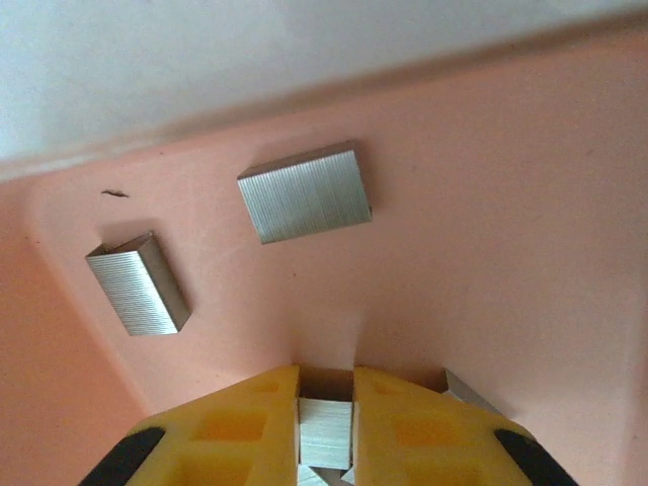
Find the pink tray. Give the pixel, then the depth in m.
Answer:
(506, 252), 0.070 m

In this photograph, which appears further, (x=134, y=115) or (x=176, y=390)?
(x=176, y=390)

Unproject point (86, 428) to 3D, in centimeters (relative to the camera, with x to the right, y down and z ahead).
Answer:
(-5.3, 4.2, 8.9)

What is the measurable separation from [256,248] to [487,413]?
51mm

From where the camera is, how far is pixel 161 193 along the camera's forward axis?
0.072 meters

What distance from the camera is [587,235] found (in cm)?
6.6

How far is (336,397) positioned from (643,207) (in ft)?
0.231

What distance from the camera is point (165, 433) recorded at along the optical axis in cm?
6.2

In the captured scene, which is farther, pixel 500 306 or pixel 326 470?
pixel 326 470

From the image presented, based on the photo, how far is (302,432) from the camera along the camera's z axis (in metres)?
0.091

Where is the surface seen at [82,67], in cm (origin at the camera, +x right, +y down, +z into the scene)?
(-3.9, -2.8, 6.4)

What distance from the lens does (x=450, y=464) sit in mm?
58

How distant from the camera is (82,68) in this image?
0.064 metres

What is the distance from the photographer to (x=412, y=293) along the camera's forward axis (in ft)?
0.249

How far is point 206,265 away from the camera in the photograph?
0.080 metres
